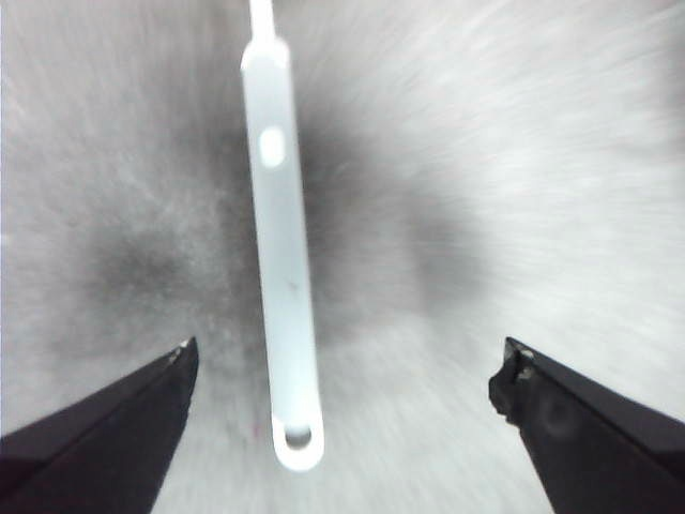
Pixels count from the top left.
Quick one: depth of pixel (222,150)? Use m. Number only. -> 0.210
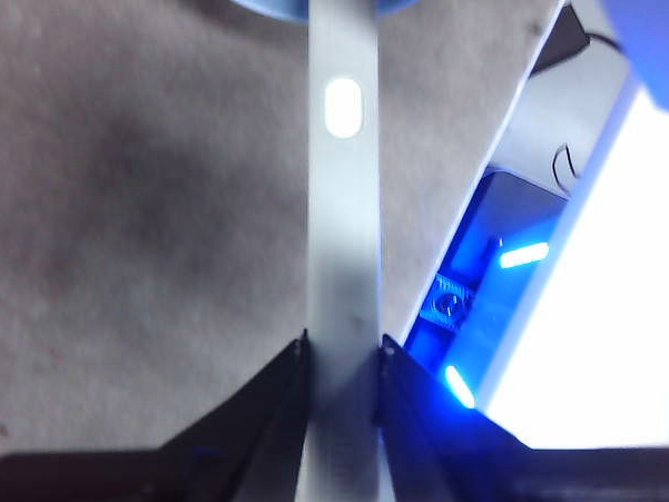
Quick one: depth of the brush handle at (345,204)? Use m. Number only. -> 0.119
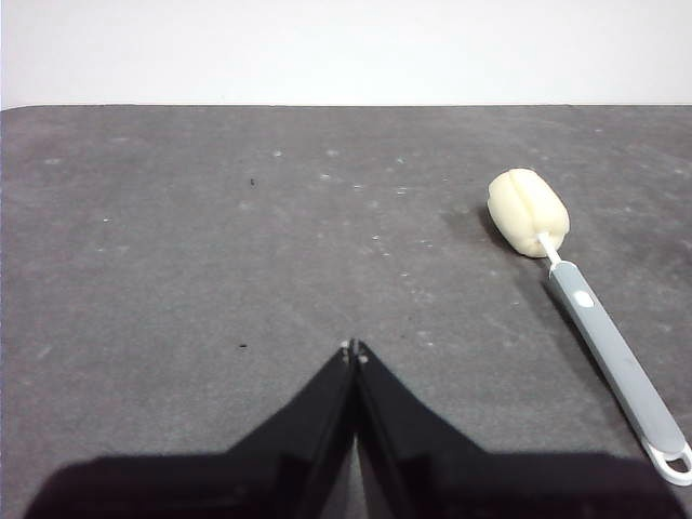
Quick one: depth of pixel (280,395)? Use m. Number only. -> 0.269
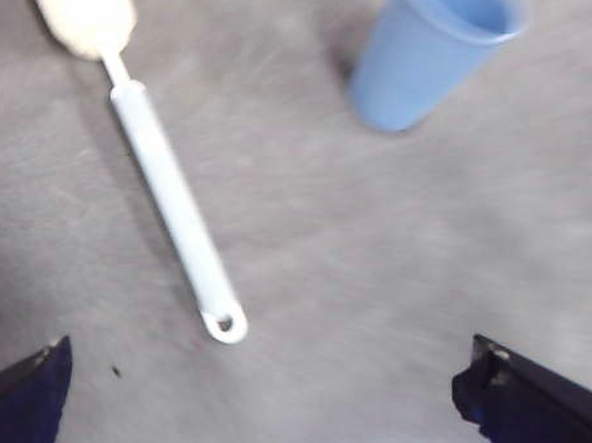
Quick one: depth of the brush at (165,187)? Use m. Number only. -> 0.329
